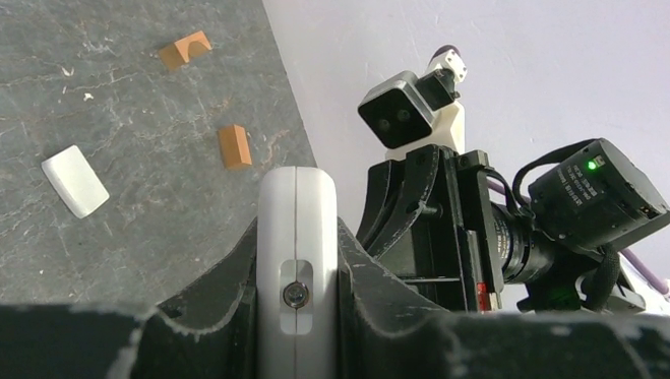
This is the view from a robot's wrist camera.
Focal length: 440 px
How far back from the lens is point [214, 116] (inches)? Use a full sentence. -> The depth at point [214, 116] is 20.9 inches.
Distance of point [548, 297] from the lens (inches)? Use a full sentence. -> In camera coordinates, point [548, 297] has a depth of 13.1 inches.
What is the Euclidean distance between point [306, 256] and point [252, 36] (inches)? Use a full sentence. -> distance from point [306, 256] to point [252, 36] is roughly 28.0 inches
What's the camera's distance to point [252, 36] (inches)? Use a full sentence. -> From the viewpoint of this photo, point [252, 36] is 28.7 inches away.
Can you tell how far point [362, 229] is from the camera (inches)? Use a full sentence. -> The distance from the camera to point [362, 229] is 10.2 inches.
